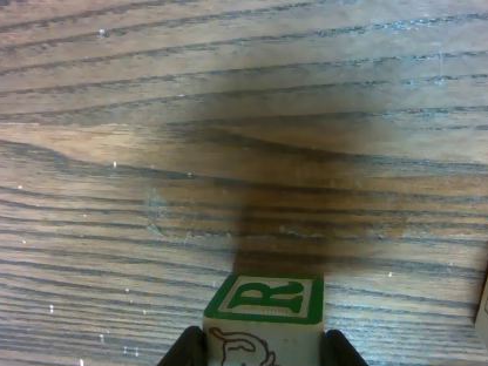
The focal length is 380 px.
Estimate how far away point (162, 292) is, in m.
0.126
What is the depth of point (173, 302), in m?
0.126
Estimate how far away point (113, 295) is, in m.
0.129
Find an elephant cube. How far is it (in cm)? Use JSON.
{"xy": [264, 310], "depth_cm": 9.3}
